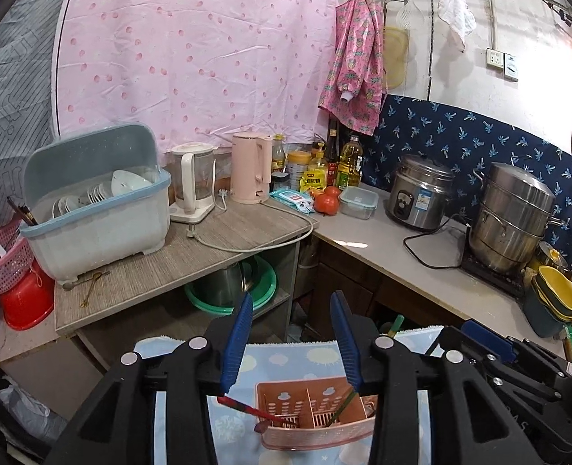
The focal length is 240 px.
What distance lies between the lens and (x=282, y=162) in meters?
1.037

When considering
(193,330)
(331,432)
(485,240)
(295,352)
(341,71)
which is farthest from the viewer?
(341,71)

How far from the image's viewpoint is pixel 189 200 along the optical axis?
67.2cm

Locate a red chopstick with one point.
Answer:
(251,409)

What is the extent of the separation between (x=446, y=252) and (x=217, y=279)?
0.813 metres

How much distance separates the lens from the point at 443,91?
839mm

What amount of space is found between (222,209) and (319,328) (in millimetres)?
755

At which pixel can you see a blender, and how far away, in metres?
(192,183), 0.663 metres

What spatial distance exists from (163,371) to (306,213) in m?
0.803

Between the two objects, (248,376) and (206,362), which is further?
(248,376)

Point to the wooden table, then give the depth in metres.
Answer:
(228,234), 0.670 metres

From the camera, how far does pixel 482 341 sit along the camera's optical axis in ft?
0.425

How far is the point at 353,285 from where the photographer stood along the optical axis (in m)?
0.891

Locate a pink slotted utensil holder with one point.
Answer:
(318, 418)

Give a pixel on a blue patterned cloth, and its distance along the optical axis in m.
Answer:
(290, 356), 0.405 m

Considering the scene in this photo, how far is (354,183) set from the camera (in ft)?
3.433

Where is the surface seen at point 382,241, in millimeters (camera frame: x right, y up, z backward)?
(323, -28, -763)

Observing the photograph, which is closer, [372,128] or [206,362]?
[206,362]

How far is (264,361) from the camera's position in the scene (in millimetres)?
386

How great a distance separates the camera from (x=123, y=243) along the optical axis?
1.548ft

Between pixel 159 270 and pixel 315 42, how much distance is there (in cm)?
116.0

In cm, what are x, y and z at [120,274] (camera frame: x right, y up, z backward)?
(-39.5, -9.9, -47.0)

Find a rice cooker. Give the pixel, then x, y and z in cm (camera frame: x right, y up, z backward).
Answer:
[419,195], at (48.3, 13.4, -77.0)
